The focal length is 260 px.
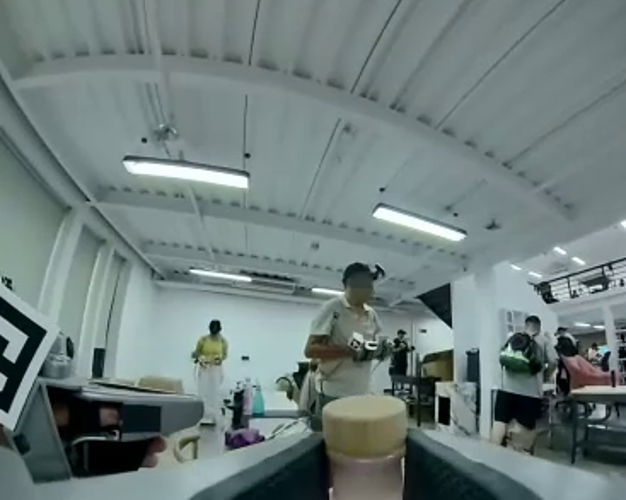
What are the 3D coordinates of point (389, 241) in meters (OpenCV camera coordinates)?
(1.072, -0.141, 3.555)

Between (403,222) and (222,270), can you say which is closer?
(403,222)

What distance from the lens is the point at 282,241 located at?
4051 mm

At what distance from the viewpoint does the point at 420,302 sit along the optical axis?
4.965 meters

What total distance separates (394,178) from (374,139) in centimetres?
53.3

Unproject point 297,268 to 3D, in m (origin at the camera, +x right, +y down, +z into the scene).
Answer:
(-0.288, 0.341, 4.817)

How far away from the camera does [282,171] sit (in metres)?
2.619

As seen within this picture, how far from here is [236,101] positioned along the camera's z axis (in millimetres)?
1912

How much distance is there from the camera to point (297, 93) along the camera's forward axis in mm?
1626

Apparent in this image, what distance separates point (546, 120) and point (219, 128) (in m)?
2.601

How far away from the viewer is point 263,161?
250.9 cm

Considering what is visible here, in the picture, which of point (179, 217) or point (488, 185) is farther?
point (179, 217)

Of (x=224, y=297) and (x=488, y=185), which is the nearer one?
(x=488, y=185)

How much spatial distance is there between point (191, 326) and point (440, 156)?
5454 millimetres

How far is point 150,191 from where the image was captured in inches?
121.41

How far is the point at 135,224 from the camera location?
3870 mm

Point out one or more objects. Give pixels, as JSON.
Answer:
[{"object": "tan cap", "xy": [365, 424]}]

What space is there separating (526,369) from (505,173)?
1.850 metres
